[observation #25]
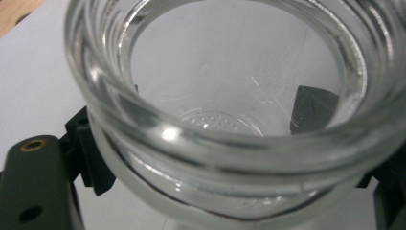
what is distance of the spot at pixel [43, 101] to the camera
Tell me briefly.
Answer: The depth is 0.234m.
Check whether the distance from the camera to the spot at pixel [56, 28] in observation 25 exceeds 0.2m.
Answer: Yes.
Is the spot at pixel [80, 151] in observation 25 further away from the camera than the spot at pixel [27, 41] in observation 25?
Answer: No.
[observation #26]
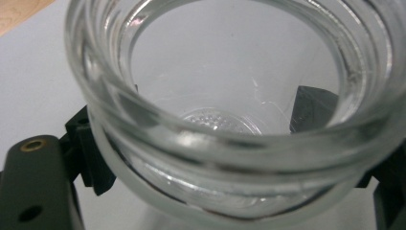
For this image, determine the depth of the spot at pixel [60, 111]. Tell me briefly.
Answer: I'd estimate 0.173m.
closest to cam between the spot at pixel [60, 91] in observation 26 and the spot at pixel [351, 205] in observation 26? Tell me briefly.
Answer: The spot at pixel [351, 205] in observation 26 sits closer.
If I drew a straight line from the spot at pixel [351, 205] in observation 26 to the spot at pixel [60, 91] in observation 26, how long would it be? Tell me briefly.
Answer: Around 0.247m.
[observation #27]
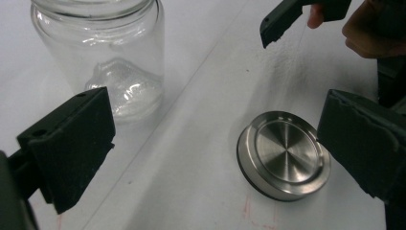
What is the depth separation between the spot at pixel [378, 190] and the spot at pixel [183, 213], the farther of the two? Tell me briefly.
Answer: by 0.088m
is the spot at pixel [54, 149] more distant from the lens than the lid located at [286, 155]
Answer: No.
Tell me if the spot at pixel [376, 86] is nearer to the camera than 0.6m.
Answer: Yes.
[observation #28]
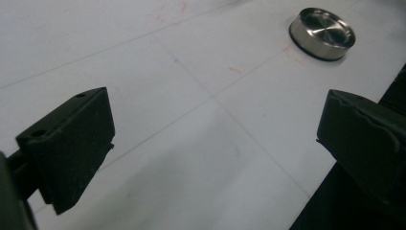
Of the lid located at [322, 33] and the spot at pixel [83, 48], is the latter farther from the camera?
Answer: No.
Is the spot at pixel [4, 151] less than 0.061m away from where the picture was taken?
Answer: No.
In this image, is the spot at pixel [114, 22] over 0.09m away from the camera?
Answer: Yes.
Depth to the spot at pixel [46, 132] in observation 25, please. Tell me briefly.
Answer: 0.216m.
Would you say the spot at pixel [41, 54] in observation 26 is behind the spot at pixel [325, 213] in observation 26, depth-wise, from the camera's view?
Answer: Yes.
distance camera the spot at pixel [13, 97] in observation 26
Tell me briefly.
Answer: Depth: 0.180m.
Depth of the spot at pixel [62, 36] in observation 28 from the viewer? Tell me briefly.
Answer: Around 0.181m.
